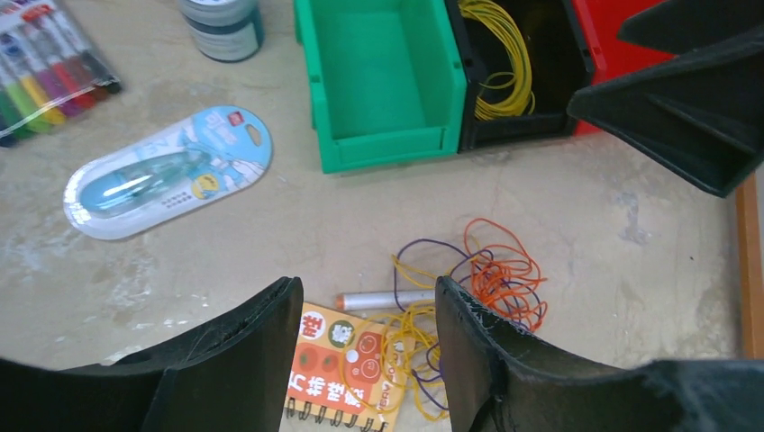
Would you say the small notebook is left or right of the gripper? -> Going by the photo, left.
Is the marker pack at pixel (57, 76) found on the right side of the jaws from the camera's view? True or false? -> false
What is the forward (approach-axis) distance from the jaw tips to the small notebook? -> 1.8 cm forward.
